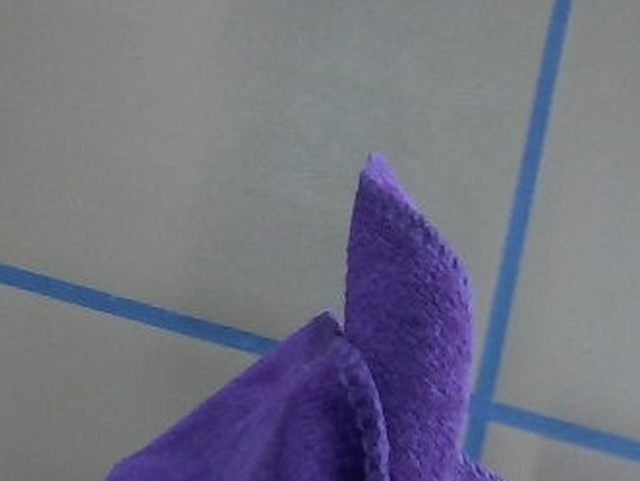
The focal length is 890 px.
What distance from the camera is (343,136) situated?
0.488 m

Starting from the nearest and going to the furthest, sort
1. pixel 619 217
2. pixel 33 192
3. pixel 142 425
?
1. pixel 142 425
2. pixel 33 192
3. pixel 619 217

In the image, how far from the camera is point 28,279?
442 millimetres

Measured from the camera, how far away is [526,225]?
484 mm

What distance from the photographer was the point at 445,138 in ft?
1.623

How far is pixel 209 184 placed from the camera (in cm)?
47.0

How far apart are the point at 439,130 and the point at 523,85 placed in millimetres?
57

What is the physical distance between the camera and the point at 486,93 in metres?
0.507

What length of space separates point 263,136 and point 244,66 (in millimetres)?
43

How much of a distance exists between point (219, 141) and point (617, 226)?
217 millimetres

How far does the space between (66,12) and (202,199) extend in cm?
13.5

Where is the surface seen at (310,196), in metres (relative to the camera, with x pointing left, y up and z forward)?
(0.005, 0.024, 0.475)

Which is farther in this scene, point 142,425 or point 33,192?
point 33,192

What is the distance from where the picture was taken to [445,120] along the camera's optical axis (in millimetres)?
498

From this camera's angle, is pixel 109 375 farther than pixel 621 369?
No

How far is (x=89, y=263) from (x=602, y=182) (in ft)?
0.909

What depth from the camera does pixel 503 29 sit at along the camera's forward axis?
20.54 inches

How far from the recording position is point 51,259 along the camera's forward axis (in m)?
0.447

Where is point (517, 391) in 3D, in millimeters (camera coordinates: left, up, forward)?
(-98, -76, 454)

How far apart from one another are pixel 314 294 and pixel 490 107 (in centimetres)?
14.8

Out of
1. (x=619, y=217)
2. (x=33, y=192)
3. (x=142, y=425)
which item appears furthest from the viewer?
(x=619, y=217)

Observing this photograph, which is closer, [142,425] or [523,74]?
[142,425]

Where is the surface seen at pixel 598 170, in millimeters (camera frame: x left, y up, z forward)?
(-151, 38, 499)
